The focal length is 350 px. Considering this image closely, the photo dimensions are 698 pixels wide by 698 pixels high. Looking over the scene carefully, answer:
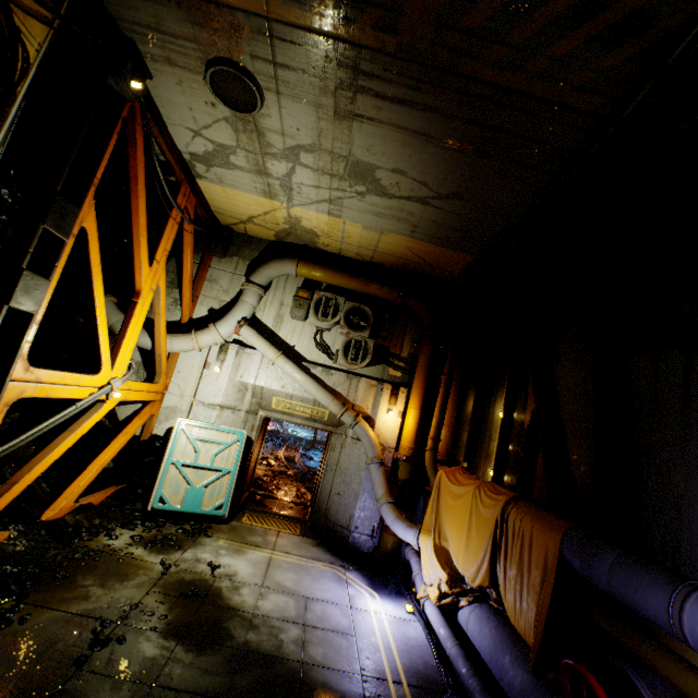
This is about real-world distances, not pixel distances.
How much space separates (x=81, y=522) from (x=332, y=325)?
6.47 metres

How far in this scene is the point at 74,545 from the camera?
18.1 feet

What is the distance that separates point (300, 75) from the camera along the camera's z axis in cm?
460

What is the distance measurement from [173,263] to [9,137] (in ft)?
15.7

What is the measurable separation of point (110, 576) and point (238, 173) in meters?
7.22

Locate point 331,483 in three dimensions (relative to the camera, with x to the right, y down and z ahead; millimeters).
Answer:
(-466, 3485, 9031)

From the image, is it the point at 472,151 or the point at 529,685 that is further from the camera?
the point at 472,151

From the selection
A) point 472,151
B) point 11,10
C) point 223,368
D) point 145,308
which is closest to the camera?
point 11,10

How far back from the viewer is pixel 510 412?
7.82 metres

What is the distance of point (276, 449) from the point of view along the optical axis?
18719 mm

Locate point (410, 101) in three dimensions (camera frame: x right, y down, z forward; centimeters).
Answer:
(81, -324, 458)

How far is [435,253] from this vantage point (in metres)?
8.24

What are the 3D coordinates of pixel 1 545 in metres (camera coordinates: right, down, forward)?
(-4.85, 2.75, 4.88)

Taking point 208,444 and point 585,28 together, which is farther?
point 208,444

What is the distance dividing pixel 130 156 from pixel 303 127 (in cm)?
286

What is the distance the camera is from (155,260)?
22.6 feet

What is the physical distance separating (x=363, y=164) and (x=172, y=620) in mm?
7211

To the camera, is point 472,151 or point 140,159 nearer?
point 472,151

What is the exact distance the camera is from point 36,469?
205 inches

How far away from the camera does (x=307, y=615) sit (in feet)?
17.3

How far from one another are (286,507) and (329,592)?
13.4ft

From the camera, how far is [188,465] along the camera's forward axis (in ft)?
25.7

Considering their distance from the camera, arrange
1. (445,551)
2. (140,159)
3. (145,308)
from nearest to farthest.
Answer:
(140,159) → (445,551) → (145,308)
